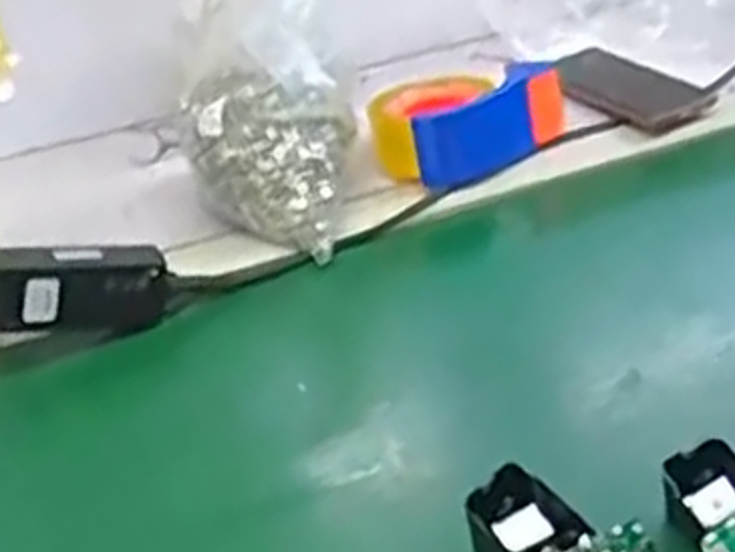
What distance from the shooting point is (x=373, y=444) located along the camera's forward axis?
729 mm

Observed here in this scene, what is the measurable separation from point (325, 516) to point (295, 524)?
0.018m

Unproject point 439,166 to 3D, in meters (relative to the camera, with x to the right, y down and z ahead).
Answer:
(0.058, -0.087, 0.945)

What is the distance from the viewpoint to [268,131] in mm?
892

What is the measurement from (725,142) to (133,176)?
492 millimetres

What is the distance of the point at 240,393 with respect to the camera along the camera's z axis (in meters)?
0.828

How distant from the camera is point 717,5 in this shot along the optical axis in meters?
1.143

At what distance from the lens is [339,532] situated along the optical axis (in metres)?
0.675

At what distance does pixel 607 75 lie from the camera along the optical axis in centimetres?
111.0

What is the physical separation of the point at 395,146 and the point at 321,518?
0.356 meters

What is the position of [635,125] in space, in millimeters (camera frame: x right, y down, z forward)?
(225, -126, 989)

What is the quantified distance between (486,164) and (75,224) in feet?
1.092

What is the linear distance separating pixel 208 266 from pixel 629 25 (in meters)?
0.511

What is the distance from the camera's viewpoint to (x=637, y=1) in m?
1.127

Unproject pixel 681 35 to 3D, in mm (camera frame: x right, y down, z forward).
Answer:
(300, -230, 1122)

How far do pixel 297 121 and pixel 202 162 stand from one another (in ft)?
0.256

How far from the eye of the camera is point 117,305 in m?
0.808

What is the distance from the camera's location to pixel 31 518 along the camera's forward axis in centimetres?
71.8
